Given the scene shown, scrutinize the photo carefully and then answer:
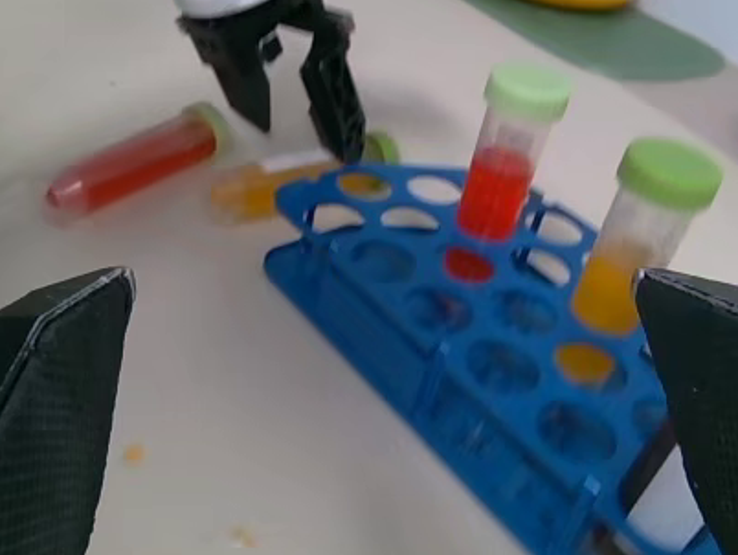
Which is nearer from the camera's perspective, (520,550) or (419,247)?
(520,550)

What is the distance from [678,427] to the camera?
93 mm

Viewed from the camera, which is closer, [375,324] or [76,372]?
[76,372]

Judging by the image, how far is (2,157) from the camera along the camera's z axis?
1.280 ft

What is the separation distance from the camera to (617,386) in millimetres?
276

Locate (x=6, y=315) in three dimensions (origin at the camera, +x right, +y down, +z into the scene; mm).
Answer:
(-37, 4, 71)

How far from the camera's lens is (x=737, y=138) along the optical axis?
59.0 cm

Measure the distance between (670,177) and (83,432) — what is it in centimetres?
22.8

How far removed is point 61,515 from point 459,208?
0.921 ft

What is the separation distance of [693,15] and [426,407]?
663 mm

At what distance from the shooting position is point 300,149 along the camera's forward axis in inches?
17.86

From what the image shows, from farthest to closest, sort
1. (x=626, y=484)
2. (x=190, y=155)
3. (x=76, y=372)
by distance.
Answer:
1. (x=190, y=155)
2. (x=626, y=484)
3. (x=76, y=372)

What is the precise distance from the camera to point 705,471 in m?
0.087

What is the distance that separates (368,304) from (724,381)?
0.220 meters

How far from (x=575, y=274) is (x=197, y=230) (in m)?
0.188

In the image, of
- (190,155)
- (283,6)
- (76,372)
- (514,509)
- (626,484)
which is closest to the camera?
(76,372)

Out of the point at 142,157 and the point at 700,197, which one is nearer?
the point at 700,197

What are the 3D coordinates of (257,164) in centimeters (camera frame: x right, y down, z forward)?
(-6.0, -6.1, 38.4)

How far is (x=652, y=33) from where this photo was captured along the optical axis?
0.764 metres

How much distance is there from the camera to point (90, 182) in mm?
353

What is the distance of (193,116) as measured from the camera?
0.407m

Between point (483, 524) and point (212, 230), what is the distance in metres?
0.199

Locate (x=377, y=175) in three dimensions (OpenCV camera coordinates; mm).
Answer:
(4, -51, 363)
